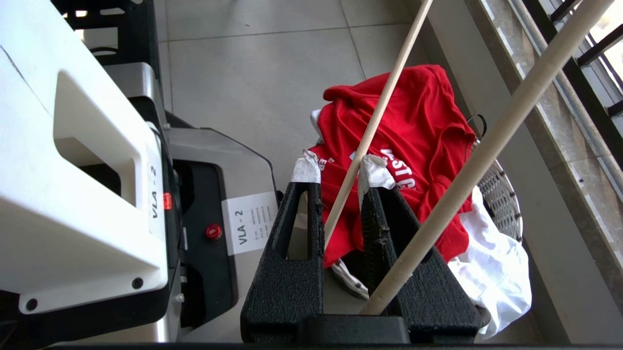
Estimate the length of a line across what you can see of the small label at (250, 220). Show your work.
Real size ≈ 10.0 cm
Opposite edges: (246, 196), (256, 249)
Size in the image = sqrt((256 - 246)^2 + (249 - 196)^2) = 54 px
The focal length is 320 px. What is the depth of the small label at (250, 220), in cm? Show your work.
Distance = focal length * real size / size in the image = 320 * 10.0 / 54 = 59.3 cm
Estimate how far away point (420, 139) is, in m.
0.563
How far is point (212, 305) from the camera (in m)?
0.527
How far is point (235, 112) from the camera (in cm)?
95.5
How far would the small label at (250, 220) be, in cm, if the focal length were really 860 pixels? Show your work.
Distance = focal length * real size / size in the image = 860 * 10.0 / 54 = 159.3 cm
